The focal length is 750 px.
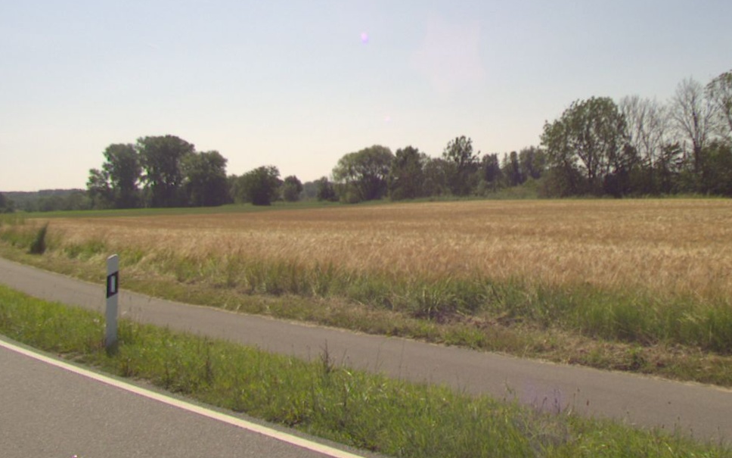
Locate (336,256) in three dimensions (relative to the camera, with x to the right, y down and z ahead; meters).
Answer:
(-0.62, 0.57, 16.38)

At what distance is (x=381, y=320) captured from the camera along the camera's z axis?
1105 centimetres

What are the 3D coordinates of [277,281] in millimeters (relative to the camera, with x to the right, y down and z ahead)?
(-1627, 937, 14058)

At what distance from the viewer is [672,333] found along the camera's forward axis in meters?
8.61

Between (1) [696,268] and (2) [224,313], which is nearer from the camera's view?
(1) [696,268]

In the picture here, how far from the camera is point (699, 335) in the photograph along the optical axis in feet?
27.8

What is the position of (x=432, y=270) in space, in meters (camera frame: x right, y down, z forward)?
(1.17, 0.71, 13.26)

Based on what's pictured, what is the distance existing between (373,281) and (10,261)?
20.5m

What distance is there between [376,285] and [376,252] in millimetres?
4754

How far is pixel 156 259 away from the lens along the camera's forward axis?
786 inches

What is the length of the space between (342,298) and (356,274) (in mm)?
920

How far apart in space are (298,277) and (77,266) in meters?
12.0

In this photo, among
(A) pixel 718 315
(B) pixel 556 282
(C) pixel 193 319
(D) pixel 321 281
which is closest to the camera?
(A) pixel 718 315

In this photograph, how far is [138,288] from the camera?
16.8 meters

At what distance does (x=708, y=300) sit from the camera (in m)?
9.51

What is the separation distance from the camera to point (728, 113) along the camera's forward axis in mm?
76622

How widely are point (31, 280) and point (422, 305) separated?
44.3 feet

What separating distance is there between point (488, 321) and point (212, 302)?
588 cm

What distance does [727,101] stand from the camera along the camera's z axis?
76.6 m

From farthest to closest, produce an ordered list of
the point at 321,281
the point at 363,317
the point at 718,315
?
the point at 321,281, the point at 363,317, the point at 718,315

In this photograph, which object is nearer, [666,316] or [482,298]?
[666,316]

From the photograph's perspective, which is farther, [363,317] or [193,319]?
[193,319]

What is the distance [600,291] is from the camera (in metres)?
10.3
